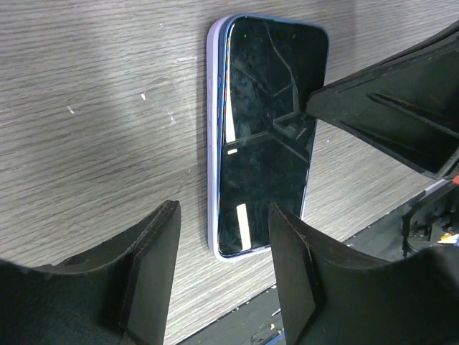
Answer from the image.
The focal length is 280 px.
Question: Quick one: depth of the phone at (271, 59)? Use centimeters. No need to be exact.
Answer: around 16 centimeters

